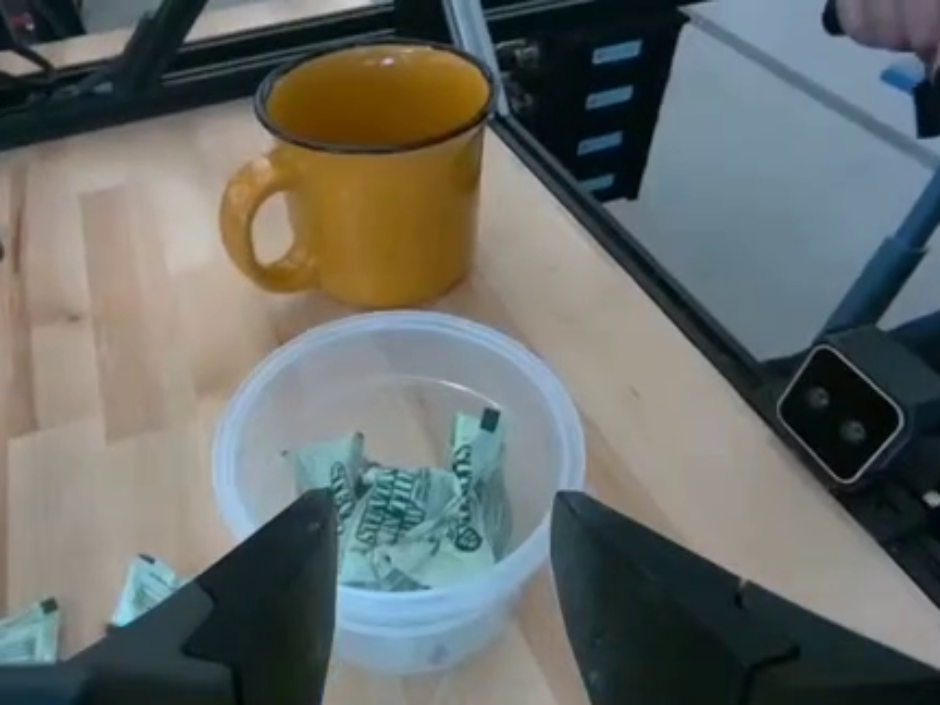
fingertip advance needed to reach the amber mug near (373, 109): 0.29 m
the amber mug horizontal side vs hand: left
Vertical end effector aim correction toward the amber mug (wrist cam): up
